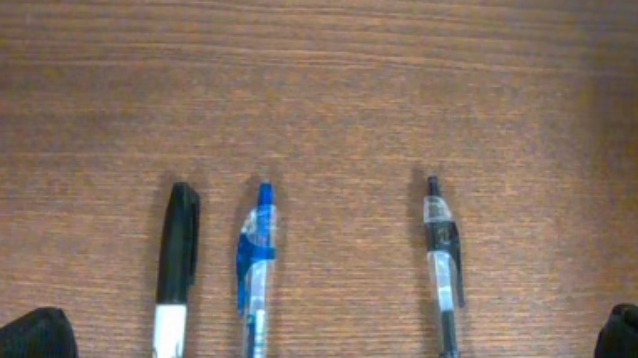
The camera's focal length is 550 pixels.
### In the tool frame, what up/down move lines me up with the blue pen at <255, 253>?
In the gripper frame, the vertical correction needed to align with the blue pen at <255, 253> is 6.7 centimeters down.

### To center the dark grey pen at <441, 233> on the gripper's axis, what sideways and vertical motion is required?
It's 4.2 centimeters to the right and 6.3 centimeters down in the gripper's frame.

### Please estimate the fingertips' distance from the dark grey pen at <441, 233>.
approx 14.3 centimeters

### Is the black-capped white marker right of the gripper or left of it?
I'm going with left.

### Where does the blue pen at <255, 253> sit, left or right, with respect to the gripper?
Left, I think.

